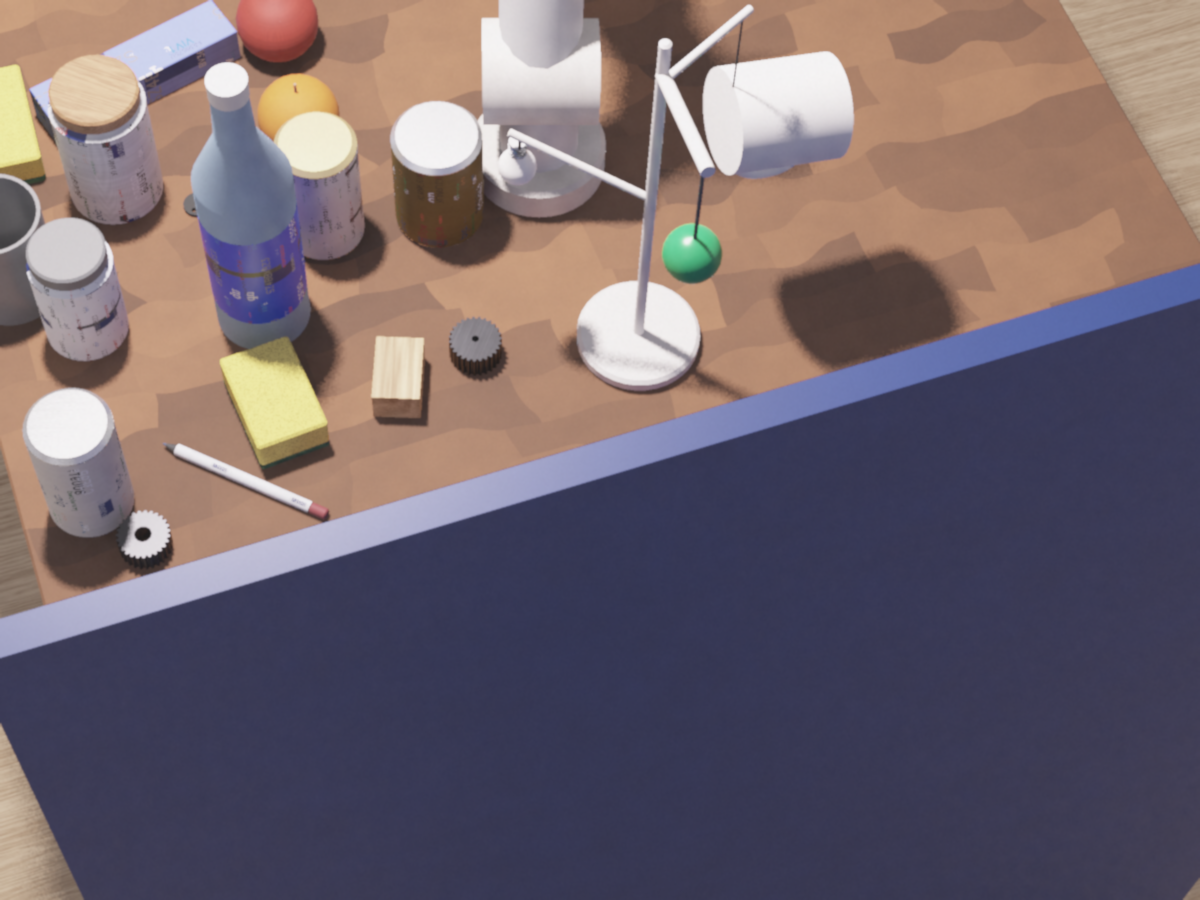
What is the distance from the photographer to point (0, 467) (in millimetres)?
2867

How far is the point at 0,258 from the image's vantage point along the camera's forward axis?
1828 millimetres

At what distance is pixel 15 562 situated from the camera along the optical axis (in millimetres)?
2804

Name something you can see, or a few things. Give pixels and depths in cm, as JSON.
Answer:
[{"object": "sponge", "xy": [275, 402], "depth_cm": 184.1}, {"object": "can", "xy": [437, 174], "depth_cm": 186.8}]

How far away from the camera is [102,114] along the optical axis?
1.847m

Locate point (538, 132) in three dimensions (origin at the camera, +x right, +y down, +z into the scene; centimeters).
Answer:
(-5.0, -25.9, 191.3)

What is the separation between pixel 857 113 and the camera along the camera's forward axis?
6.717 ft

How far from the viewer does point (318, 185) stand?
6.089ft

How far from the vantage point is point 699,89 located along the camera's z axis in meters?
2.054

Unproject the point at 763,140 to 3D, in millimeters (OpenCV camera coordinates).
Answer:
(121, -229, 1741)

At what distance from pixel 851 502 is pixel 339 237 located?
0.738 meters

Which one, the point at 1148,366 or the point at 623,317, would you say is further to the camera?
the point at 623,317

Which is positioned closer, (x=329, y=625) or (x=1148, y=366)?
(x=329, y=625)

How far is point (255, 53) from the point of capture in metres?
2.026

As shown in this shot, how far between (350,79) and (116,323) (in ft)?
1.076

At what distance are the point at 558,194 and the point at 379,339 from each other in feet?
0.665

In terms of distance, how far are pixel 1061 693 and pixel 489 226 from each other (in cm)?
61.7

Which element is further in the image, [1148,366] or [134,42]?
[134,42]
